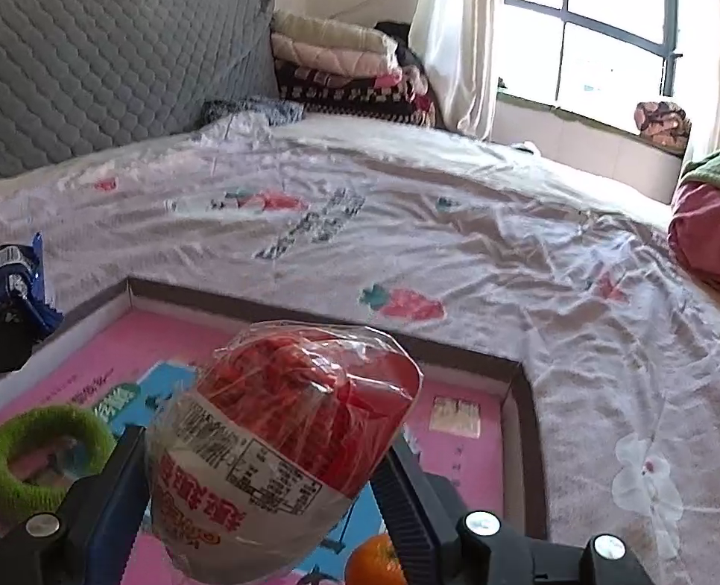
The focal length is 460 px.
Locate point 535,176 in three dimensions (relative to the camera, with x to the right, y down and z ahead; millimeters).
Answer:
(479, -307, 1138)

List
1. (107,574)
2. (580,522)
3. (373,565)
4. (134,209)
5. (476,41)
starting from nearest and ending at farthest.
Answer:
1. (107,574)
2. (373,565)
3. (580,522)
4. (134,209)
5. (476,41)

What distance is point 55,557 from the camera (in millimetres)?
57

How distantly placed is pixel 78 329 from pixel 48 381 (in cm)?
4.8

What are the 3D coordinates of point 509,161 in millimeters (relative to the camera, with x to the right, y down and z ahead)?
(463, -391, 1298)

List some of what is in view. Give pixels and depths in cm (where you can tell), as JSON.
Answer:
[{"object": "green ring", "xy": [45, 451]}, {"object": "red bag", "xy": [291, 429], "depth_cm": 9.0}]

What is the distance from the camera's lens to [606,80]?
2763 mm

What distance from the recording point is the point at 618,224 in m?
0.743

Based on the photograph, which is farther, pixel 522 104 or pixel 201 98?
pixel 522 104

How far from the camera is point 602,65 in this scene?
2.726 meters

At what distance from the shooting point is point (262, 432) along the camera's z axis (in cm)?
9.0

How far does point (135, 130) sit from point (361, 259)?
2.754 ft

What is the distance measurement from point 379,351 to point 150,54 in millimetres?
1218

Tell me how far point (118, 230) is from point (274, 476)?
1.477 feet

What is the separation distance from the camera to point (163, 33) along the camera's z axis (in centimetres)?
103.6

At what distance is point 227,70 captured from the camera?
136.1 centimetres

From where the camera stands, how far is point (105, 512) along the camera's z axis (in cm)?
7.0
